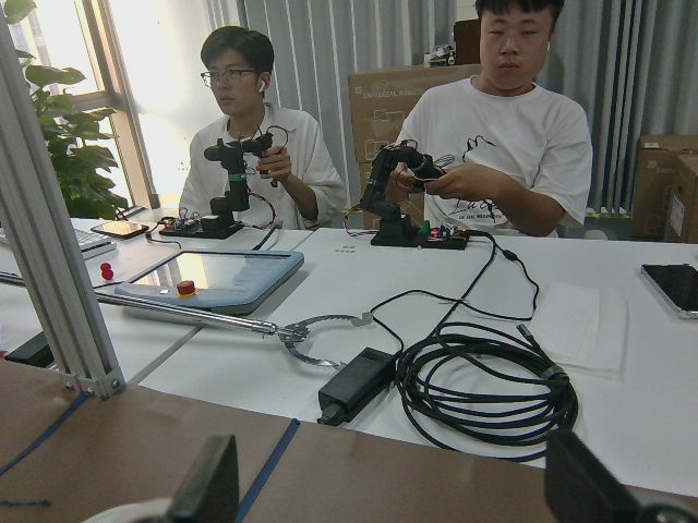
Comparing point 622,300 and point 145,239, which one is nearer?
point 622,300

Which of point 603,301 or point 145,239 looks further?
point 145,239

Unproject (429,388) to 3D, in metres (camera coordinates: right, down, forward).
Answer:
(0.093, 0.151, 0.605)

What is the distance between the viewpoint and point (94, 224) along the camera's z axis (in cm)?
138.9

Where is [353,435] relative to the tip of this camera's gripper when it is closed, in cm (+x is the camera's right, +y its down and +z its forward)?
(-0.9, 10.1, 30.2)

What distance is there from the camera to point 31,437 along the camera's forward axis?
0.500 meters

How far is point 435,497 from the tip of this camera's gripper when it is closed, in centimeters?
27.1

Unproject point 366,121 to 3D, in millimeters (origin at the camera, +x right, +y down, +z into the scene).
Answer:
(88, -784, 2836)

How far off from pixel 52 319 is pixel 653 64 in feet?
10.356

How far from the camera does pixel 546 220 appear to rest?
125.2 centimetres

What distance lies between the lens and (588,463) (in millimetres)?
123

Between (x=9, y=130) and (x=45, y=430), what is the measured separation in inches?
11.51

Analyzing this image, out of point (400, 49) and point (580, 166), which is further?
point (400, 49)

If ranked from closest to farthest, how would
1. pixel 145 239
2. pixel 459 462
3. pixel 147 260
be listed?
pixel 459 462, pixel 147 260, pixel 145 239

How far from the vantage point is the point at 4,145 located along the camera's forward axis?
43.3 cm

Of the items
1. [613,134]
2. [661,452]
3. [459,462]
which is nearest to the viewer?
[459,462]

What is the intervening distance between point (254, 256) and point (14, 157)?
0.575 m

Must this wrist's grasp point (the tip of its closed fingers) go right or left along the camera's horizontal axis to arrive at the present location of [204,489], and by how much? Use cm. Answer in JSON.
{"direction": "left", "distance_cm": 4.5}

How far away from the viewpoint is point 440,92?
1449mm

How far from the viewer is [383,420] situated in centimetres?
58.3

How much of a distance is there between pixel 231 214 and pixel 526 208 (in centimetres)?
71.9

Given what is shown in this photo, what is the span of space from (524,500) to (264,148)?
3.364 feet

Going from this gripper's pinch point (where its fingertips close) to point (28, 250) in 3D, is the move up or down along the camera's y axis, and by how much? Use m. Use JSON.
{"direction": "up", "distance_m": 0.069}

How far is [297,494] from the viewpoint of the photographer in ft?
1.341

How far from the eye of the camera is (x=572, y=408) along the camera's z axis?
558 mm

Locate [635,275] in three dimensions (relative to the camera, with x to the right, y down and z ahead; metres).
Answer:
(0.473, 0.023, 0.843)

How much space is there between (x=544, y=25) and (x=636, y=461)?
38.44 inches
